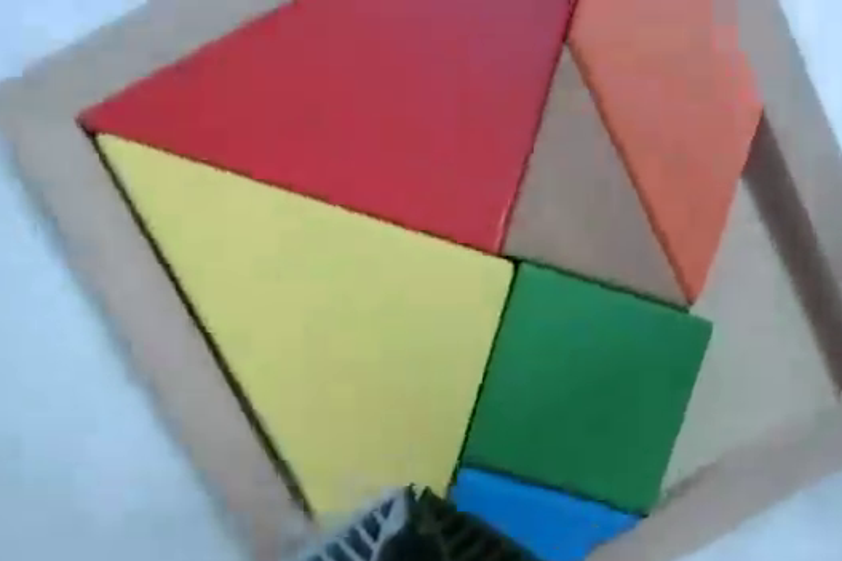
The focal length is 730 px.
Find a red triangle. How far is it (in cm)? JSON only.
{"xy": [361, 96], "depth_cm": 10.8}
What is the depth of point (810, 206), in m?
0.118
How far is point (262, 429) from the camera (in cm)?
11.5
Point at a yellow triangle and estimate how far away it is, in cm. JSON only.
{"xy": [313, 334], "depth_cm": 11.2}
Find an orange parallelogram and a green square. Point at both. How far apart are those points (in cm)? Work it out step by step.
Orange parallelogram: pixel (673, 112), depth ≈ 11.4 cm
Green square: pixel (587, 385), depth ≈ 11.6 cm
Difference across the image ≈ 4.4 cm
Depth difference = 11.6 - 11.4 = 0.2 cm
Straight-line distance = √(difference across the image² + depth difference²) = √(4.4² + 0.2²) = 4.4 cm
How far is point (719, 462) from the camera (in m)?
0.125
